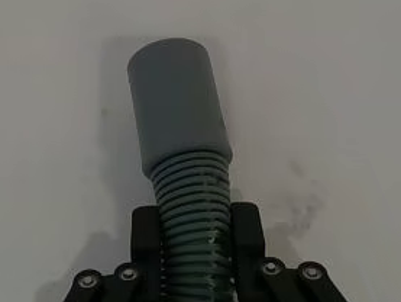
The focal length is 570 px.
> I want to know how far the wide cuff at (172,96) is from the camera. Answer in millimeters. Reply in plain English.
Around 170 millimetres.
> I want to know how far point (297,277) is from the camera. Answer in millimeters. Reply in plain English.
Around 150 millimetres.
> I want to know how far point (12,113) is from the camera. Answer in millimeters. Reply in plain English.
Around 199 millimetres.
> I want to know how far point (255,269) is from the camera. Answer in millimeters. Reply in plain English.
Around 151 millimetres.
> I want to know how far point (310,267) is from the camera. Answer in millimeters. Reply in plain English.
Around 152 millimetres.
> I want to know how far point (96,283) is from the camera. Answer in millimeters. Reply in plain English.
Around 146 millimetres.
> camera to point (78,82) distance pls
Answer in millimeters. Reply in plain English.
The camera is 204 millimetres from point (78,82).
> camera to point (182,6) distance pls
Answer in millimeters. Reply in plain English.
Around 216 millimetres.
